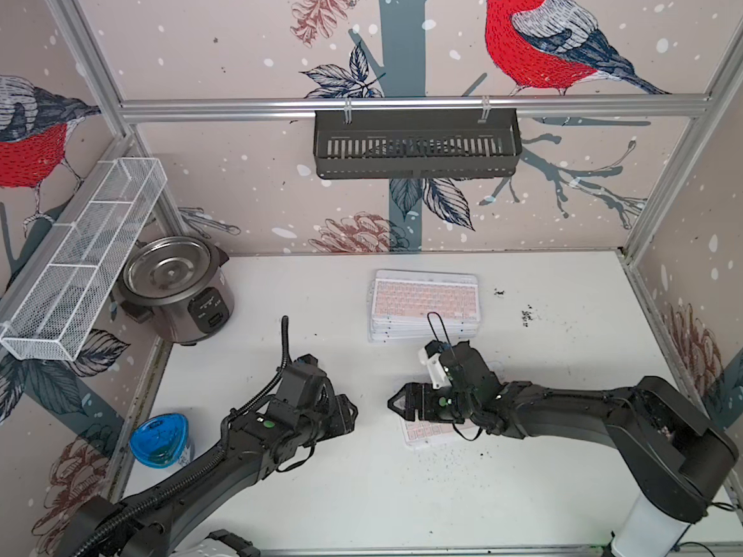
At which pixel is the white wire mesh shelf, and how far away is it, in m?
(74, 274), 0.773 m
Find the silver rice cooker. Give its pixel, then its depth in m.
(176, 284), 1.006 m
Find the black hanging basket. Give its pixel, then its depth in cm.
(348, 144), 95.7 cm
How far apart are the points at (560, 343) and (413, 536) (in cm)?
53.8
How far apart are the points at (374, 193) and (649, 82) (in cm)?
62.6
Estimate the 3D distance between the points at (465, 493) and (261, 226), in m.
0.803
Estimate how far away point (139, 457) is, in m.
0.791
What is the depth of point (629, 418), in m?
0.491
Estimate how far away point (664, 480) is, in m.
0.468
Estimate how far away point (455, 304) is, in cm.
107.8
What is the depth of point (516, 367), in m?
0.993
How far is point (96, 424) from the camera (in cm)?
90.1
